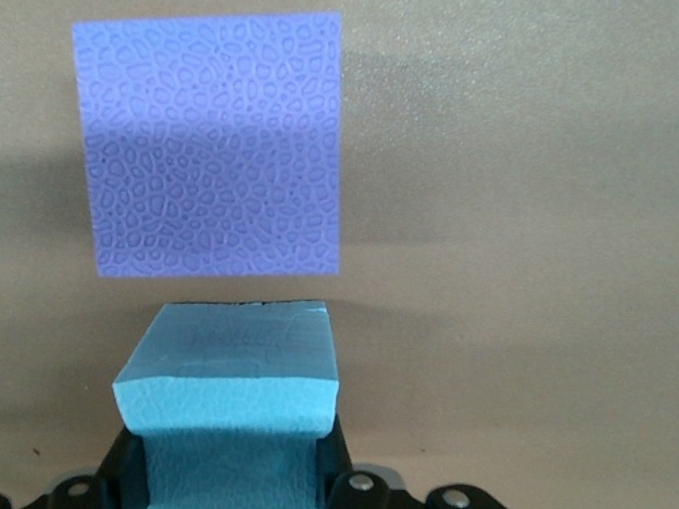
Input: Say the depth of the purple block.
A) 170 millimeters B) 89 millimeters
Output: A) 170 millimeters
Input: Does the purple block have a width larger than 190 millimeters?
A) Yes B) No
Output: B) No
